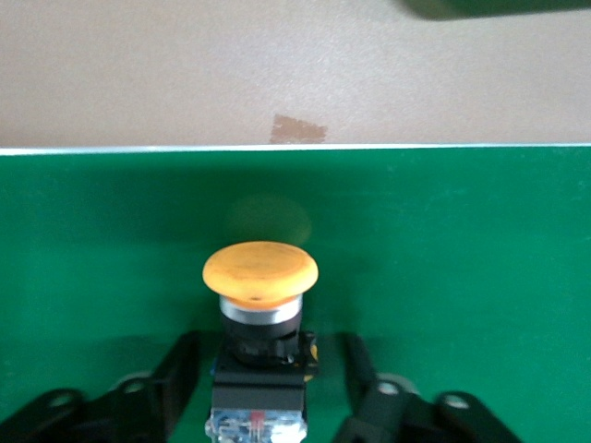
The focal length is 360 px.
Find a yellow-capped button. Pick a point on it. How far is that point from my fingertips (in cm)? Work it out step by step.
Where the fingertips would meet: pixel (274, 353), depth ≈ 16.4 cm
Yellow-capped button: pixel (259, 274), depth ≈ 11.8 cm
Ahead = object depth - fingertip depth = 11.8 - 16.4 = -4.6 cm
Right of the fingertips ≈ -0.2 cm
Down from the fingertips ≈ -4.3 cm
Distance = √(ahead² + right² + down²) = √((-4.6)² + (-0.2)² + (-4.3)²) = 6.3 cm
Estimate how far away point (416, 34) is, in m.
0.185
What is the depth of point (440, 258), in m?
0.141
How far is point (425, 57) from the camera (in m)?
0.188
